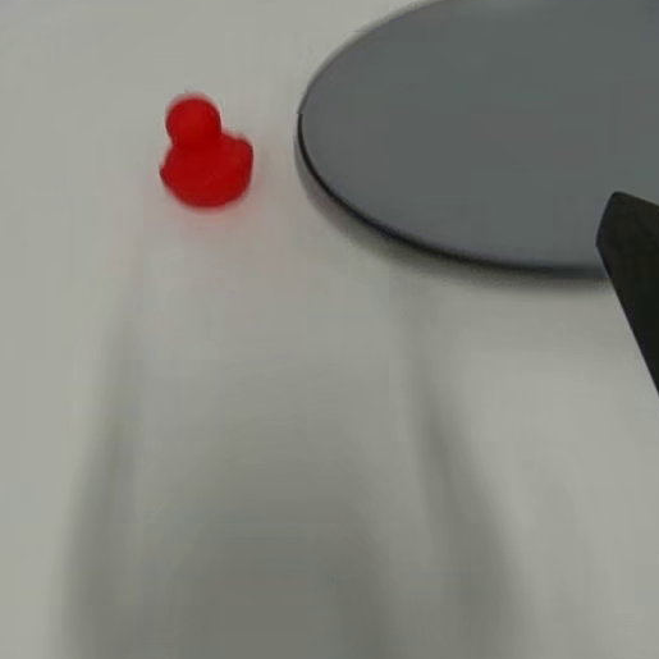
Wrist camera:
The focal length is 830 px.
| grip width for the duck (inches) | 1.6 |
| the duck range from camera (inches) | 14.9 |
